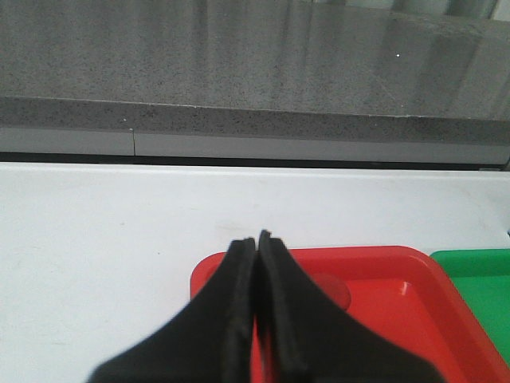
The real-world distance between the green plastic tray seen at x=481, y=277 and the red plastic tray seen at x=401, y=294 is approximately 10.6 cm.
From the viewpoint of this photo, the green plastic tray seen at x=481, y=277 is 44.7 cm away.
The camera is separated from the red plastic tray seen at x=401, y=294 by 41.9 cm.
